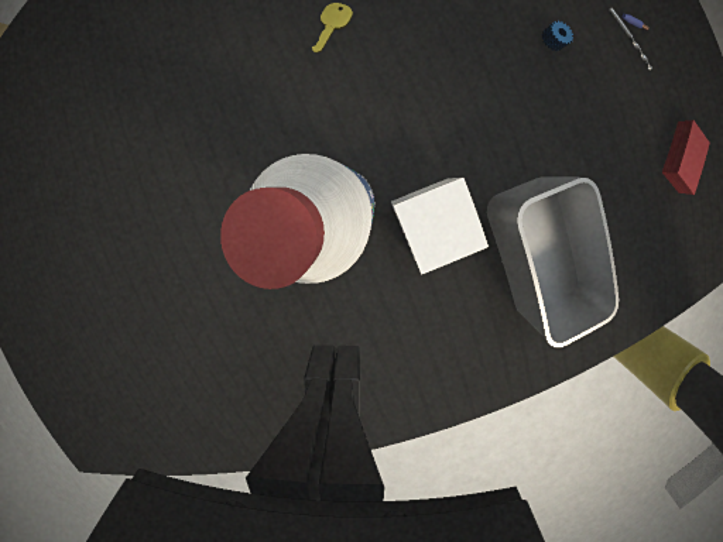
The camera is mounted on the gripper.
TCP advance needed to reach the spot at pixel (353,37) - 142 mm.
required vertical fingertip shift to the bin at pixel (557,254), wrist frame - 19 mm up.
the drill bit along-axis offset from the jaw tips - 123 mm.
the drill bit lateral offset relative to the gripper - 270 mm to the right.
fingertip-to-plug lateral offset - 280 mm to the right.
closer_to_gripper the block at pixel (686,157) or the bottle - The bottle.
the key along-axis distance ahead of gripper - 139 mm.
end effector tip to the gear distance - 288 mm.
